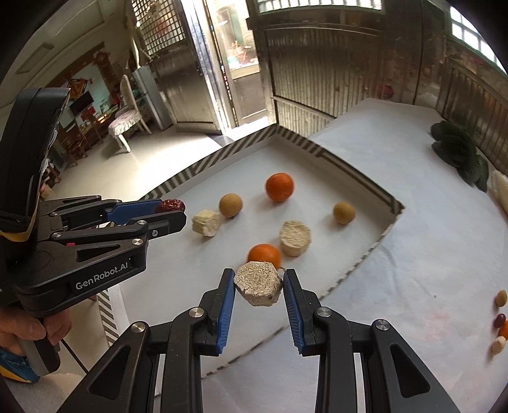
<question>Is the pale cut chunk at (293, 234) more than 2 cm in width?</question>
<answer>Yes.</answer>
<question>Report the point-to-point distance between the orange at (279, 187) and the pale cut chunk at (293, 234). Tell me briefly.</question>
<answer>Somewhere around 5.7 cm.</answer>
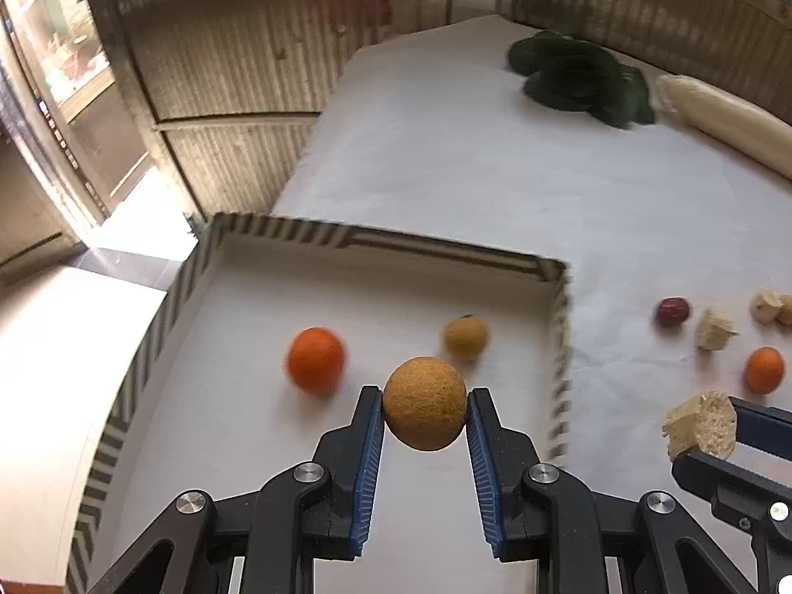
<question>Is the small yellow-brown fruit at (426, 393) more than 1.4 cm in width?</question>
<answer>Yes.</answer>
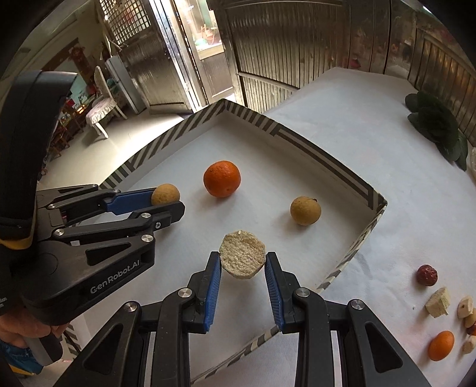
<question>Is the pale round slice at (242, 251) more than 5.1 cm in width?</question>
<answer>No.</answer>
